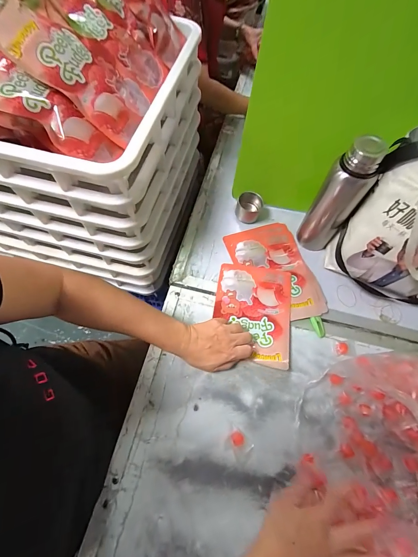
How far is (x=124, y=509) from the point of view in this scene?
39.1cm

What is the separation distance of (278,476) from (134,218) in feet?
1.664

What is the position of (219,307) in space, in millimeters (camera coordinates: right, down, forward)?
(22, 61, 551)

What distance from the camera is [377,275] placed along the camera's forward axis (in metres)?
0.532

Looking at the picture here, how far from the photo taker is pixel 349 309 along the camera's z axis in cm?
56.5

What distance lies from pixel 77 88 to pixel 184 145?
29.6 cm

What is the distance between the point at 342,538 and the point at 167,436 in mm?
274

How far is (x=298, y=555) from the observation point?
322mm

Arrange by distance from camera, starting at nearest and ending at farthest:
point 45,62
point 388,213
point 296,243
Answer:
point 45,62 < point 388,213 < point 296,243

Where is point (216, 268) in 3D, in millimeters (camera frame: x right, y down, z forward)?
(16, -22, 589)

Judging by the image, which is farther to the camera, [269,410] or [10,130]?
[269,410]

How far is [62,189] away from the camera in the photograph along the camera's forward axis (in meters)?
0.421

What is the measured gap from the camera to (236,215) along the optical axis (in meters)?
0.658

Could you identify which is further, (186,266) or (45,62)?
(186,266)

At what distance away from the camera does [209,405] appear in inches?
18.34

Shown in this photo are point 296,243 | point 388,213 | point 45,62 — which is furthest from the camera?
point 296,243

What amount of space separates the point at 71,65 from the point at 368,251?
58.8 cm

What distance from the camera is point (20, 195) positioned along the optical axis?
0.476 metres

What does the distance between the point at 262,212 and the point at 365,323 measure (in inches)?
14.07

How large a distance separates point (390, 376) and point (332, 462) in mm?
178

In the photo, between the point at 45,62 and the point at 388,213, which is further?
the point at 388,213

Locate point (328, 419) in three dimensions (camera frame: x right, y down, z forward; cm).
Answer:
(21.2, 25.1, 46.2)

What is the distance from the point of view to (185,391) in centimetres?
47.5
